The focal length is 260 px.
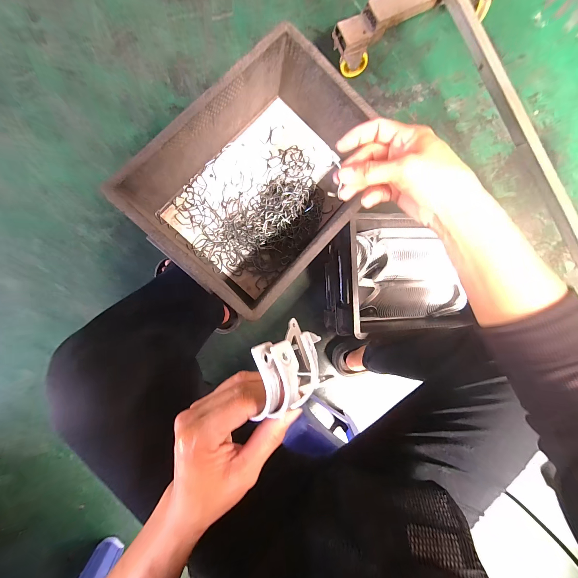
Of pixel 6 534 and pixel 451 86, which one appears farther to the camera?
pixel 451 86

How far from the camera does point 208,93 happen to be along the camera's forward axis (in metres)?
0.33

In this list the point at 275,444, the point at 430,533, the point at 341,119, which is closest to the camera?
the point at 275,444

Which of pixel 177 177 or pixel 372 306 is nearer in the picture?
pixel 177 177

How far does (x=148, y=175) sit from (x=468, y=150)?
0.92 meters

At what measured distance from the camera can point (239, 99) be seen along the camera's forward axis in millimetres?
376

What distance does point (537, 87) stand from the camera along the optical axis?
0.94m

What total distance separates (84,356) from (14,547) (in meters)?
0.83

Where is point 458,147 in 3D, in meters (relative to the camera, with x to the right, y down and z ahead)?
(0.531, -0.441, 0.812)

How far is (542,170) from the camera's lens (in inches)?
24.96

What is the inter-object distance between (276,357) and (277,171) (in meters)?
0.39

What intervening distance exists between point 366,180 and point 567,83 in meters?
1.23

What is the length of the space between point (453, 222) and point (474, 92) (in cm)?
93.6

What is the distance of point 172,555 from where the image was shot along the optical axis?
185 millimetres

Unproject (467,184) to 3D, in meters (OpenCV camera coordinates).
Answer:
(0.145, -0.085, 0.211)

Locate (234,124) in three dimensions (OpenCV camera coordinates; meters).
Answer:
(-0.087, -0.262, 0.415)

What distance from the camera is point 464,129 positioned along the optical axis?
31.40 inches

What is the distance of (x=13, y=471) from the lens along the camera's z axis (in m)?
0.63

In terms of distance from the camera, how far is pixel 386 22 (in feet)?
2.04

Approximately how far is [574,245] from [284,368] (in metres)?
0.89

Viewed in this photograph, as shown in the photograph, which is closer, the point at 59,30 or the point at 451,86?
the point at 59,30

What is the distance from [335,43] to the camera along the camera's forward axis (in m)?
0.66

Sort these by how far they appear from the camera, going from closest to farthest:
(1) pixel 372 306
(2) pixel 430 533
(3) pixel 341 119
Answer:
1. (2) pixel 430 533
2. (3) pixel 341 119
3. (1) pixel 372 306
